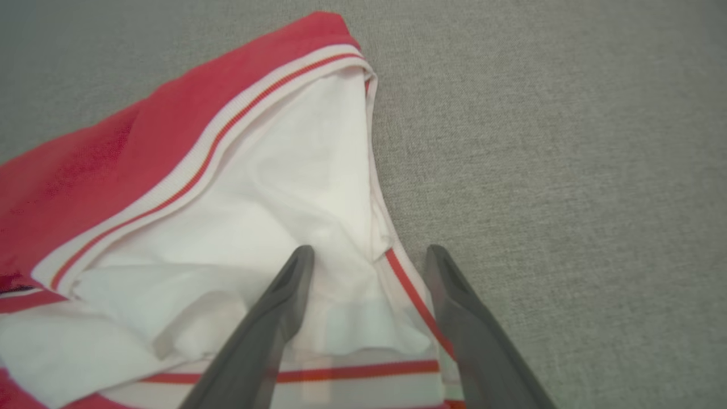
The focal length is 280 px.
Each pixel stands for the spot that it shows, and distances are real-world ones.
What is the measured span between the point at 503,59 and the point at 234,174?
5.68 inches

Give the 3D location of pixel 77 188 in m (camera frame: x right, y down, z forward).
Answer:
(-0.129, -0.017, 0.121)

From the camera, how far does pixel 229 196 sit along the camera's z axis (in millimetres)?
114

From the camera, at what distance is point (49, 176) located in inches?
4.79

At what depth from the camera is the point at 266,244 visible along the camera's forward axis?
0.349 ft

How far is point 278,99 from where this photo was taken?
0.366 ft

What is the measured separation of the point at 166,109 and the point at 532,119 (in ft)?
0.542

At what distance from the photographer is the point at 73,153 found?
0.123 meters

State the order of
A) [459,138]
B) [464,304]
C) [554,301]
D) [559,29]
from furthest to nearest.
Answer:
1. [559,29]
2. [459,138]
3. [554,301]
4. [464,304]

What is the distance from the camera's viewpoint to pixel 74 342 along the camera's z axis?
0.299 ft

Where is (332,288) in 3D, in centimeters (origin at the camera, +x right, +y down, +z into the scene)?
(-1.2, 2.3, 10.5)

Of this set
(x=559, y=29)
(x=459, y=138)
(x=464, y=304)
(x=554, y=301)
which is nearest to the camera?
(x=464, y=304)

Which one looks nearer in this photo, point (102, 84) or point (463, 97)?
point (463, 97)

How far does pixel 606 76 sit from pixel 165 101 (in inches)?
8.36

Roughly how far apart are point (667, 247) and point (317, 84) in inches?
6.11

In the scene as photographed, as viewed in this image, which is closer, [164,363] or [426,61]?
[164,363]

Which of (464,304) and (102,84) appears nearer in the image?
(464,304)

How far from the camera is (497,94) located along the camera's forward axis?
134mm

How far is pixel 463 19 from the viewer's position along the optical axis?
156 mm

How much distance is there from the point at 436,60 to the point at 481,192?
0.079 metres

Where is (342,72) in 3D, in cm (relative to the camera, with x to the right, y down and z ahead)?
(-0.9, -6.5, 11.7)

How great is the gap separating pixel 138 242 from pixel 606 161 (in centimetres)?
19.9

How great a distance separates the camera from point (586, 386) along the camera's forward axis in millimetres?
93
